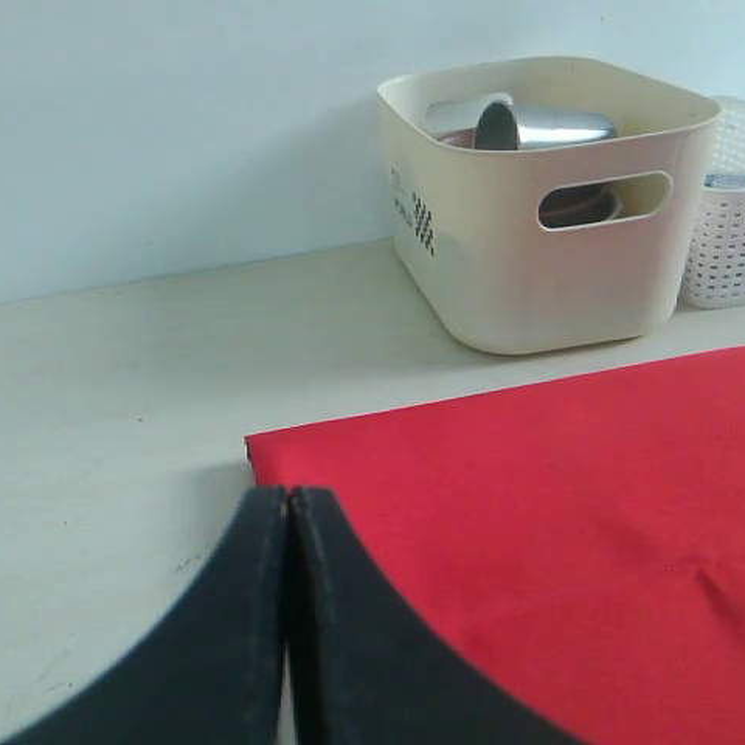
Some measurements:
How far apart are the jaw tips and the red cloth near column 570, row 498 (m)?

Approx. 0.297 m.

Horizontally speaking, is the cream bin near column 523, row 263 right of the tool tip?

Yep.

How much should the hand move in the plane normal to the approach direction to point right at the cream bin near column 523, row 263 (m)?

0.142 m right and 0.049 m down.

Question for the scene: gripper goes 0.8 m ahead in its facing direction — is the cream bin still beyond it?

Nope.

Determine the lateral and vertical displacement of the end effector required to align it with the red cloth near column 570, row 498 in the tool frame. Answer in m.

0.138 m right and 0.135 m down.

